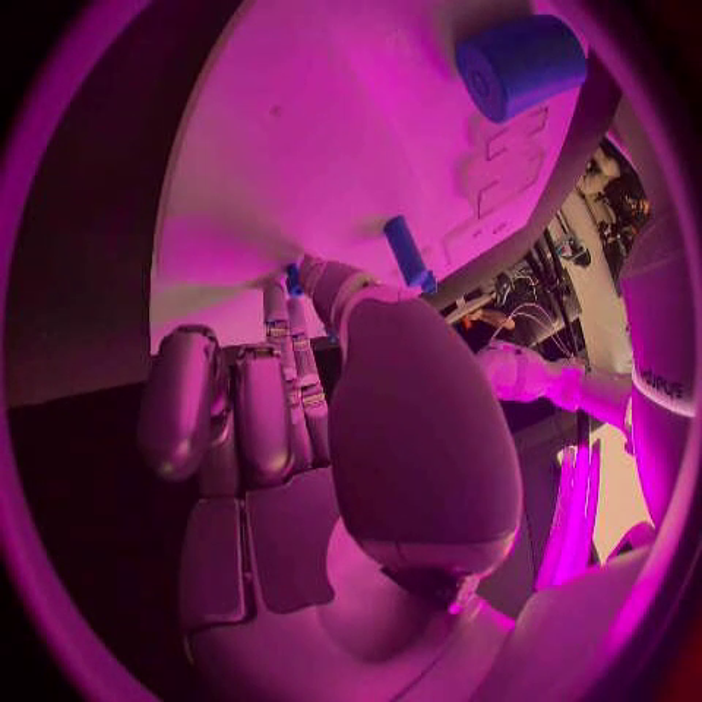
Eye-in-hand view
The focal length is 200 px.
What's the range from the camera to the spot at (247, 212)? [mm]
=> I'd estimate 83 mm.
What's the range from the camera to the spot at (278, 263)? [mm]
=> I'd estimate 130 mm.
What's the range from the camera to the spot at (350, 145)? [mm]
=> I'd estimate 75 mm.
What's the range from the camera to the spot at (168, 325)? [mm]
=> I'd estimate 113 mm.
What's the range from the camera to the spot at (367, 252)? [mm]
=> I'd estimate 167 mm.
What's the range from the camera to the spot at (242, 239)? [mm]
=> I'd estimate 95 mm.
